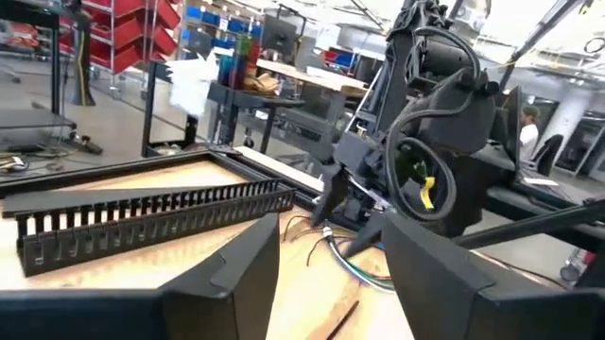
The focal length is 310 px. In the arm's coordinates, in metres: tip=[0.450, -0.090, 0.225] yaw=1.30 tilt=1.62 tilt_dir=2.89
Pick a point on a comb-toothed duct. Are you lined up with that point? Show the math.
Comb-toothed duct: at (151, 222)
Going straight down, the gripper lands: below the image
Gap right in the image ≈ -0.153 m
Gap up in the image ≈ 0.252 m
Image right, in the arm's axes = (cos(yaw), sin(yaw)) = (cos(1.30), sin(1.30)) = (0.267, 0.964)
Image up, in the arm's axes = (-sin(yaw), cos(yaw)) = (-0.964, 0.267)
Move = gap right * image right + gap up * image up = -0.153 * (0.267, 0.964) + 0.252 * (-0.964, 0.267) = (-0.284, -0.080) m
Target = tip + move = (0.450, -0.090) + (-0.284, -0.080) = (0.166, -0.170) m
Length of the move = sqrt((-0.284)^2 + (-0.080)^2) = 0.295 m
Lined up (within 0.02 m)? 0.295 >= 0.02, so no
